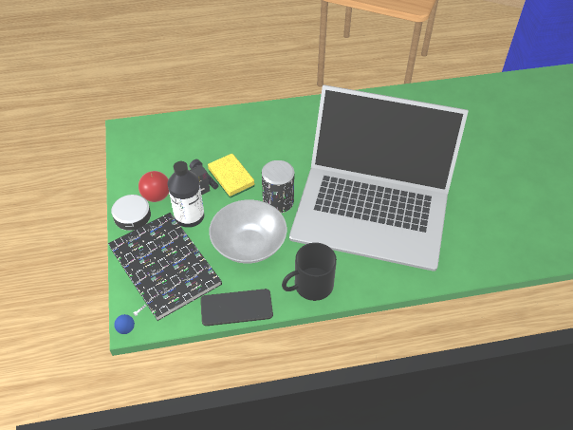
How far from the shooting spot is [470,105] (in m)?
1.750

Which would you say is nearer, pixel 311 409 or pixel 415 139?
pixel 311 409

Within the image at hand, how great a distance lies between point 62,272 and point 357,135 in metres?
1.251

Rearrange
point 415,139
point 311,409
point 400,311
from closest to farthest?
point 311,409 < point 415,139 < point 400,311

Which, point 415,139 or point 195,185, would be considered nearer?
point 195,185

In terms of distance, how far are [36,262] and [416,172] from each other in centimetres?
142.7

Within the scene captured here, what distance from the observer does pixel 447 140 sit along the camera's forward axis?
148.7 cm

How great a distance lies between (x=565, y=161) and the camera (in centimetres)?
162.1

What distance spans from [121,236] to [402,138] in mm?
684

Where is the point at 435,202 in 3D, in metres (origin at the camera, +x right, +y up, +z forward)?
(0.353, 0.029, 1.521)

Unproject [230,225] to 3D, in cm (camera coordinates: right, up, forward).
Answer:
(-12.9, -2.4, 147.2)

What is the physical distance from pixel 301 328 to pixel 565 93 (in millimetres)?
1069

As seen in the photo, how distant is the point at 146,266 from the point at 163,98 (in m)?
1.556

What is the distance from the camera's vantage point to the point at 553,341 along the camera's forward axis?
79.2cm

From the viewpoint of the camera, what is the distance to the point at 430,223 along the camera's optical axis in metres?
1.482

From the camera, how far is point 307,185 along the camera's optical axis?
155.3cm

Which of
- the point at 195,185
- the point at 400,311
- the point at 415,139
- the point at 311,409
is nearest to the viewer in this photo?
the point at 311,409

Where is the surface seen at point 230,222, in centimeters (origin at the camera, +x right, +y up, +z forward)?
(-12.9, -1.7, 147.2)

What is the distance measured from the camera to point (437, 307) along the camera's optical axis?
7.104 ft

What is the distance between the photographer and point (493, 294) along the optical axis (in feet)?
7.203

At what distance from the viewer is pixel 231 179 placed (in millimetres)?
1548

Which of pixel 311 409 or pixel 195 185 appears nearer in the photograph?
pixel 311 409

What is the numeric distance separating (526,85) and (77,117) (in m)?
1.815
